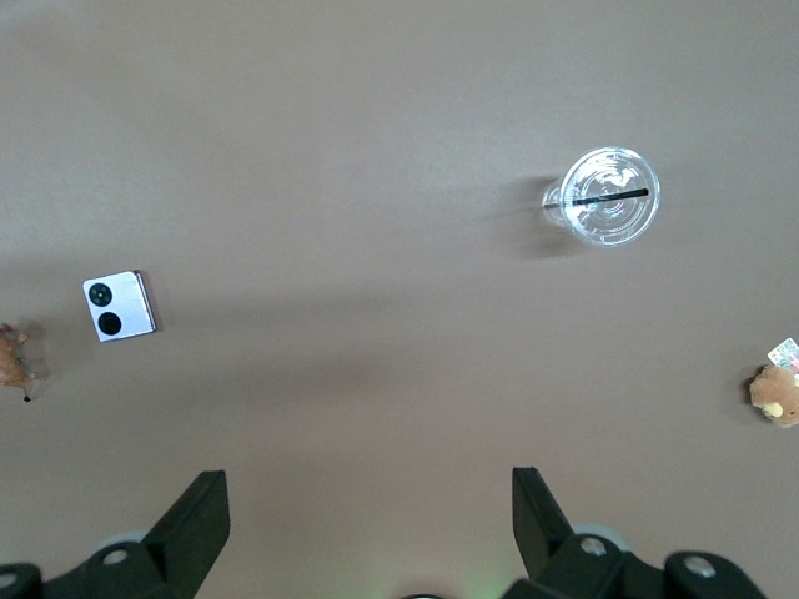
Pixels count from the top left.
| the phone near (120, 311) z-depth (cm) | 64.0 |
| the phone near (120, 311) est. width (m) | 0.081 |
